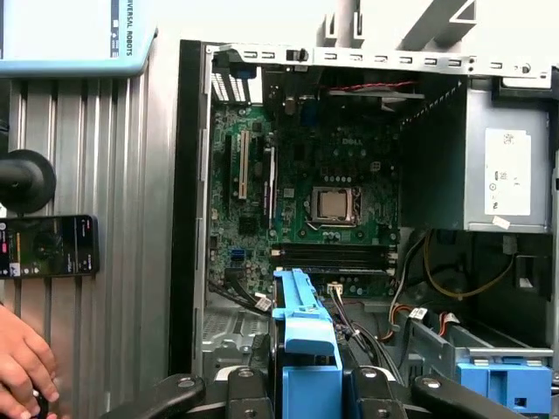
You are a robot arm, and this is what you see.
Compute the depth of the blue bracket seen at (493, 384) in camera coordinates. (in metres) 0.302
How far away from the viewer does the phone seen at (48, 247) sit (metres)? 0.440
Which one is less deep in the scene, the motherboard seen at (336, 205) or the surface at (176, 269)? surface at (176, 269)
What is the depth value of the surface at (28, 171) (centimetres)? 44.0
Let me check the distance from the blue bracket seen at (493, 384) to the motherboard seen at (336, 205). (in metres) 0.244
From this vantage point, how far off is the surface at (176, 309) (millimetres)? 285
